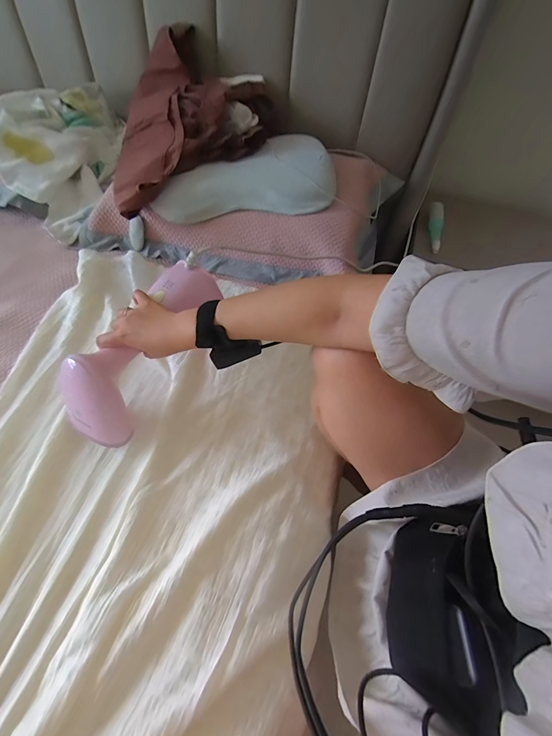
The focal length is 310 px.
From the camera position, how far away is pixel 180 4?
648mm

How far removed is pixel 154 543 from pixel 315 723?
24.9 centimetres

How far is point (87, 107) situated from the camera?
0.714 m

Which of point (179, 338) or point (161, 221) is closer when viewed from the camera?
point (179, 338)

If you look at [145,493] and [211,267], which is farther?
[211,267]

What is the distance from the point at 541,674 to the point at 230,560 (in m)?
0.305

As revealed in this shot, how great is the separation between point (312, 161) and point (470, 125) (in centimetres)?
26.9

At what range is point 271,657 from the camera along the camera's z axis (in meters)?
0.353

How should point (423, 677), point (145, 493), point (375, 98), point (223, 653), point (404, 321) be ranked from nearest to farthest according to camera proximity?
point (404, 321), point (423, 677), point (223, 653), point (145, 493), point (375, 98)

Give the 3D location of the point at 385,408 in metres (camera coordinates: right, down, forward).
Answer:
(0.120, 0.044, 0.342)

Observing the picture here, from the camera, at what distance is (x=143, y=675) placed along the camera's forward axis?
1.085ft

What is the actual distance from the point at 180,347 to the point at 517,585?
15.68 inches

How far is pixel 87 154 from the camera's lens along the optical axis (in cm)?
70.6

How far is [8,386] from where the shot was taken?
1.678 ft

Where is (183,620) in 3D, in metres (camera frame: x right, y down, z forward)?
(-0.108, 0.294, 0.362)

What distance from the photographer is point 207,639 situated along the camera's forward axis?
353 mm

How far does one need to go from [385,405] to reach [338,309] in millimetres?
121

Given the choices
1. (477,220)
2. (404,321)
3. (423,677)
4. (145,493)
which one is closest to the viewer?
(404,321)

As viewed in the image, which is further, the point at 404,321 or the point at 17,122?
the point at 17,122

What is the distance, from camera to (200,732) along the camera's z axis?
1.004ft

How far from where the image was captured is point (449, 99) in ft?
1.392

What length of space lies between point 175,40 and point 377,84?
461mm

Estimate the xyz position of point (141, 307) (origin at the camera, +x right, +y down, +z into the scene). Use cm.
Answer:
(-18.3, -8.2, 42.4)
